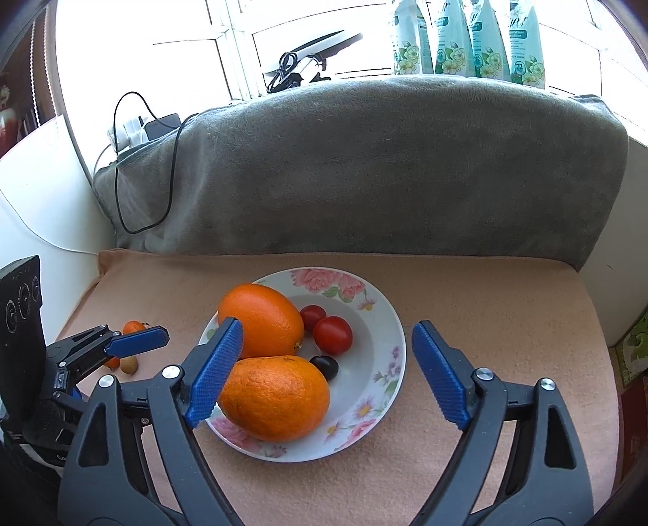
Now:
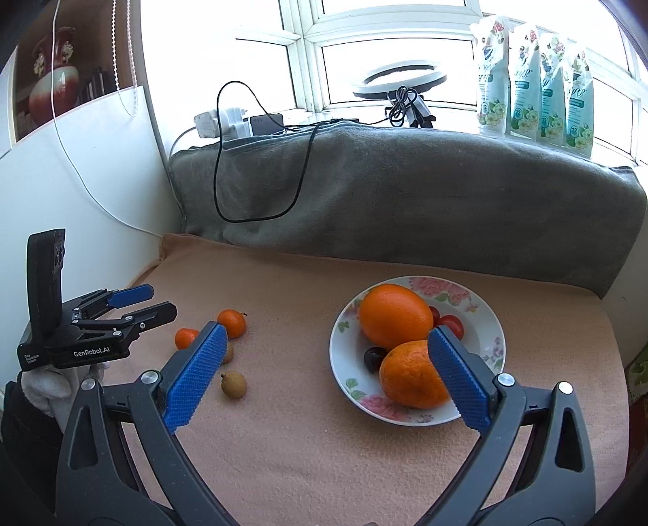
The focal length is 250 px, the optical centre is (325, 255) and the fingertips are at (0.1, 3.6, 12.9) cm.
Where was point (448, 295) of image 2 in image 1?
[339, 289]
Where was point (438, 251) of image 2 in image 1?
[329, 233]
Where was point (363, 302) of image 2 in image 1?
[222, 307]
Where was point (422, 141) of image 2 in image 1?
[271, 106]
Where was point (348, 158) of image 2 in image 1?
[205, 146]
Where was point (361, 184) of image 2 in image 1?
[218, 172]
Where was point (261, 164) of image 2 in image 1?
[143, 171]
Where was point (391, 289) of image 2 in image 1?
[243, 291]
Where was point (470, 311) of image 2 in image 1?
[365, 308]
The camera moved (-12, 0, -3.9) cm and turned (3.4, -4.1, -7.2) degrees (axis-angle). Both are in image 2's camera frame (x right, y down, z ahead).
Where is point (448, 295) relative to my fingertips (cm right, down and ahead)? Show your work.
Match in image 1: (339, 289)
Lens distortion: too large to triangulate
Depth by eye ≈ 26.3 cm
Right of the camera ≈ 14.4 cm
Down from the camera ≈ 4.7 cm
From the fingertips = (right, down, depth) - fingertips = (14.4, 4.7, 26.3) - (0.1, 3.6, 12.9) = (14.3, 1.1, 13.4) cm
If I closed now, would that point be between the fingertips? no
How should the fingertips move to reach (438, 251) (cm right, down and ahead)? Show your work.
Match in image 1: (329, 233)
Lens distortion: too large to triangulate
Depth by eye ≈ 29.9 cm
Right of the camera ≈ 14.6 cm
Down from the camera ≈ -0.6 cm
From the fingertips = (right, down, depth) - fingertips = (14.6, -0.6, 29.9) - (0.1, 3.6, 12.9) = (14.5, -4.2, 17.0) cm
If I closed now, would that point be between the fingertips? no
